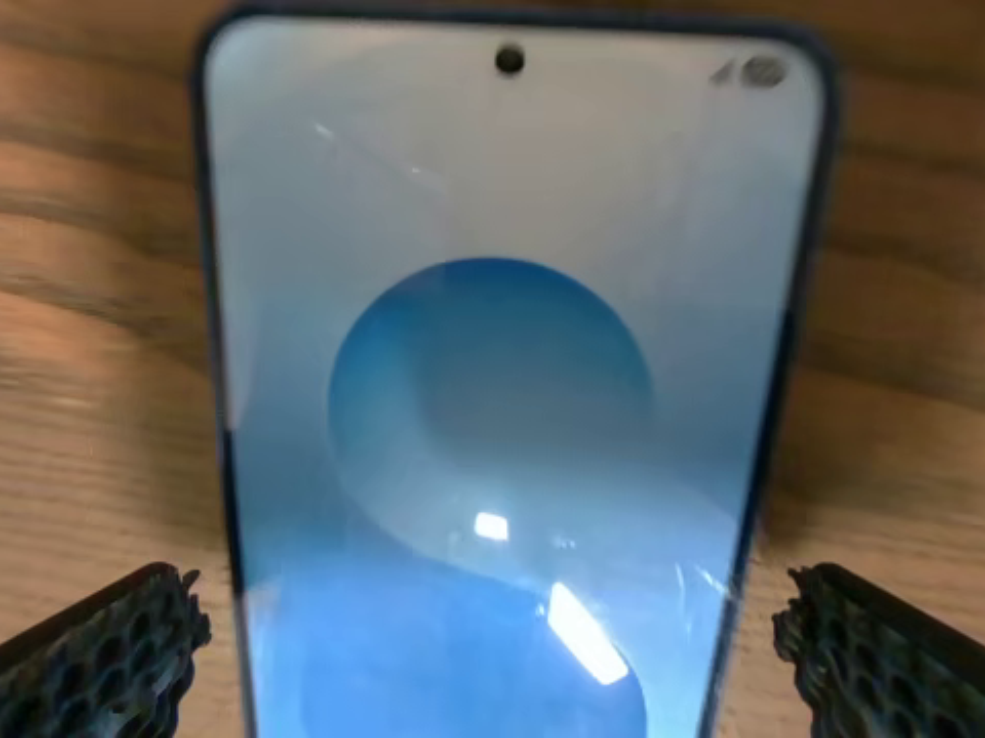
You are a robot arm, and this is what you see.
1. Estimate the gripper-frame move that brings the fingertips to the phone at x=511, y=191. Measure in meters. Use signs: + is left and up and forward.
-0.004, 0.056, 0.012
